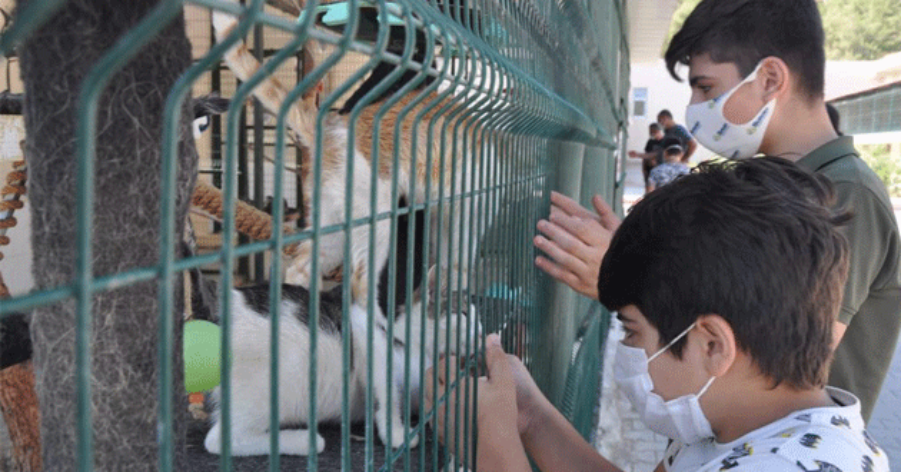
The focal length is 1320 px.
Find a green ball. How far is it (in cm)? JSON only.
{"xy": [200, 355], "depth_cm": 161.8}
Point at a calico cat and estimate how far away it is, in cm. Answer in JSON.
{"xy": [365, 175], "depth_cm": 212.7}
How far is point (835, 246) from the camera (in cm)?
153.6
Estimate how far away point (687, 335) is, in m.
1.547
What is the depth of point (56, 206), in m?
1.163
